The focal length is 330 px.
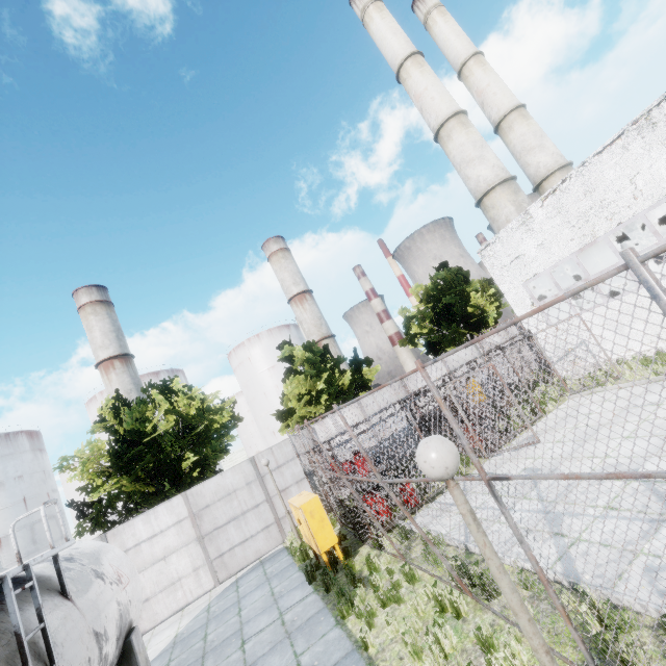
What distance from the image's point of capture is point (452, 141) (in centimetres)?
2389

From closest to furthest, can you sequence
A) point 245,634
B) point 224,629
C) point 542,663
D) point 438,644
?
point 542,663 < point 438,644 < point 245,634 < point 224,629

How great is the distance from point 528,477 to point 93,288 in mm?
71419

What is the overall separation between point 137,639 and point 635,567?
947cm

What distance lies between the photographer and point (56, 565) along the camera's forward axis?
18.6 ft

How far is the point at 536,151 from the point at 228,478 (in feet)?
102

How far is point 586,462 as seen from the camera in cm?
830

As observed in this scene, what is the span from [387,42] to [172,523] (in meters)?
34.4

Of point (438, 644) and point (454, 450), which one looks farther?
point (438, 644)

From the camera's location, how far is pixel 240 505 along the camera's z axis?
13.9 meters

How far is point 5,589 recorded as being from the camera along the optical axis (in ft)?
13.3

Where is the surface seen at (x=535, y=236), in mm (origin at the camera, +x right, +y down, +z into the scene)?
(9336, -4440, 15359)

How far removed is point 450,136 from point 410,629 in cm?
2744

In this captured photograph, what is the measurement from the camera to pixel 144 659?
23.3 ft

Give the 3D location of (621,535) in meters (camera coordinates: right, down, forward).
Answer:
(4.82, 3.38, 5.55)

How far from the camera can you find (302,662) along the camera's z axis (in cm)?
641

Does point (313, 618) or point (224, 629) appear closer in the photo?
point (313, 618)

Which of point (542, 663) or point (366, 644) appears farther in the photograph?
point (366, 644)

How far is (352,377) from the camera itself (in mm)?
18172

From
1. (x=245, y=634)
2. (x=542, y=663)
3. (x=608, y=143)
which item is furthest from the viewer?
(x=608, y=143)

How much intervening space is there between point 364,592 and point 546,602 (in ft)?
13.0

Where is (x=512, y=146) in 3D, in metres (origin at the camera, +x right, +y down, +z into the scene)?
(14.65, -15.24, 27.17)

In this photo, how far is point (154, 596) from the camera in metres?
12.2
